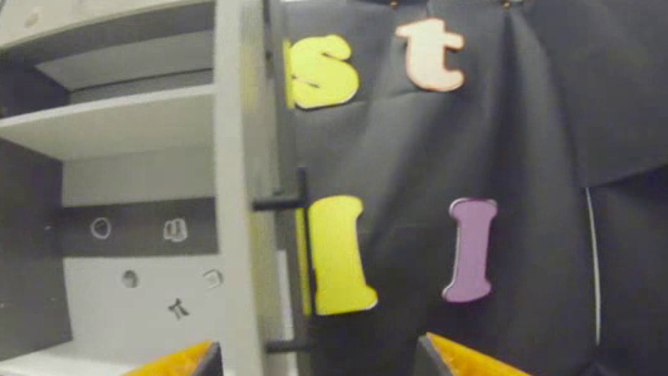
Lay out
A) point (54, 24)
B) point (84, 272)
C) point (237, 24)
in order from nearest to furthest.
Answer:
point (237, 24), point (54, 24), point (84, 272)

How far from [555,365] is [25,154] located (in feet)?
4.41

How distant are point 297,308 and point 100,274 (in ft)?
1.70

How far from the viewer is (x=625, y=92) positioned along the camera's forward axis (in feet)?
2.40

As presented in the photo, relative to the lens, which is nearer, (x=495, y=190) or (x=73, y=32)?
(x=73, y=32)

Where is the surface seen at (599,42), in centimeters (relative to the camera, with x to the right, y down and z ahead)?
(66.2, -40.3, 77.9)

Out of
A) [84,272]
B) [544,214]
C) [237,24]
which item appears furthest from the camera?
[544,214]

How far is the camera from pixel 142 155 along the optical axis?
28.84 inches

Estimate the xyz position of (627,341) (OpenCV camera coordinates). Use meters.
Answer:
(0.723, 0.420, 0.727)

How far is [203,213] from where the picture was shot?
0.72 meters

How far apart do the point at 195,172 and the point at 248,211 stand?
57.2 cm

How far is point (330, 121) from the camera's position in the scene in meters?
0.98

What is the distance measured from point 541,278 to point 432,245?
0.31 meters

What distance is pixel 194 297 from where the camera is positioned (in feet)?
2.32

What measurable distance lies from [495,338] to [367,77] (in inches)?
32.56

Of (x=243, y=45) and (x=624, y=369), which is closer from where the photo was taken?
(x=243, y=45)

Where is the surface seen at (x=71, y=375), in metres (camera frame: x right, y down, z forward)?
(-0.416, 0.345, 0.481)

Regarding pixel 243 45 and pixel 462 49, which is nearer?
pixel 243 45

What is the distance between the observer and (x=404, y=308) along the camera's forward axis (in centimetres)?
90.6

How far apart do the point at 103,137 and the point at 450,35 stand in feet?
3.02

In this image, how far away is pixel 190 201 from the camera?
72.6 centimetres

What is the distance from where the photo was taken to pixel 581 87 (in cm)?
86.7

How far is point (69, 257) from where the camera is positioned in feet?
2.32
